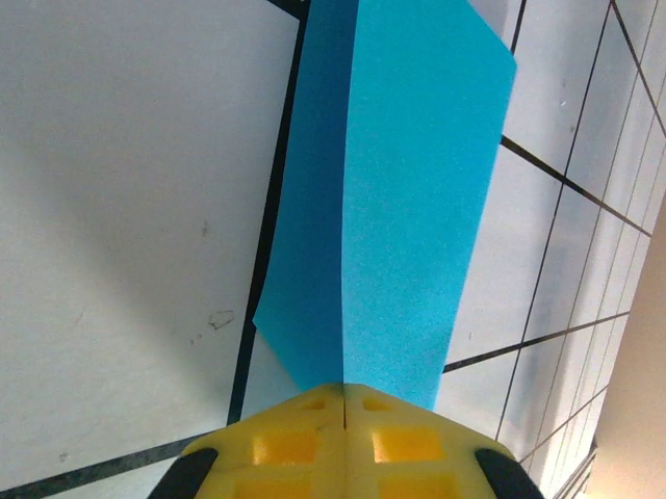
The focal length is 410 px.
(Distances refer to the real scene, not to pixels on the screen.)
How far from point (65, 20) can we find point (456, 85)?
0.108 m

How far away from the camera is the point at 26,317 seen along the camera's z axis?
6.6 centimetres

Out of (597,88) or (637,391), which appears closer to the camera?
(597,88)

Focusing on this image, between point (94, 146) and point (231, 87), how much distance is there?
29 millimetres

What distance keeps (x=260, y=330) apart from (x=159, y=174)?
0.044 meters

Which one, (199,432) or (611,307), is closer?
(199,432)

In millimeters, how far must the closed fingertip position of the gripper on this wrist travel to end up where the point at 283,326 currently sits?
22

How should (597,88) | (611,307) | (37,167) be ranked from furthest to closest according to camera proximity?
(611,307) → (597,88) → (37,167)

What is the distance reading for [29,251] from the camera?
0.064m

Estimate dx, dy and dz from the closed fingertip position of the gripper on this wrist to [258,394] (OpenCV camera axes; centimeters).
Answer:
(-2.0, 0.2, 1.1)

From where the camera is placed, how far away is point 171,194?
78 mm

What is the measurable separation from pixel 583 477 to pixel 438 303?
601mm

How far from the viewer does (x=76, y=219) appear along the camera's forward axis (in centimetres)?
6.8

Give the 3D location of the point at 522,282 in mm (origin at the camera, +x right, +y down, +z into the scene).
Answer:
(104, 16, 223)

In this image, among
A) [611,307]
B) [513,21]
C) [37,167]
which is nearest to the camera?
[37,167]

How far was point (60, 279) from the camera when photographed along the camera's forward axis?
0.224 ft

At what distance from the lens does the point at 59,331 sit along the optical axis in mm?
70

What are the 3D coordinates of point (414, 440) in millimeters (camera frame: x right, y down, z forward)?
(15, 33, 72)

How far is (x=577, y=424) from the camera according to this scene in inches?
17.23

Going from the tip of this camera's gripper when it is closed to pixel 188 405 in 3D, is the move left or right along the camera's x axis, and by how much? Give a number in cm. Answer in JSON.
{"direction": "left", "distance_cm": 3.3}

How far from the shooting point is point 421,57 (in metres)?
0.116

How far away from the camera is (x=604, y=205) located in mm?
312

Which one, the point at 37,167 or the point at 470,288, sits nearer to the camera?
the point at 37,167

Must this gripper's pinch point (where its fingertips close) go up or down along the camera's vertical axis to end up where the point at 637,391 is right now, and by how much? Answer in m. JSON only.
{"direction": "down", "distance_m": 0.160}

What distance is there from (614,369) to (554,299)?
1.393 ft

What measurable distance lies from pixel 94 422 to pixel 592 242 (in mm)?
341

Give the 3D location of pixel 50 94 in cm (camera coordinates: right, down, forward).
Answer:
(-4.3, -2.4, 6.2)
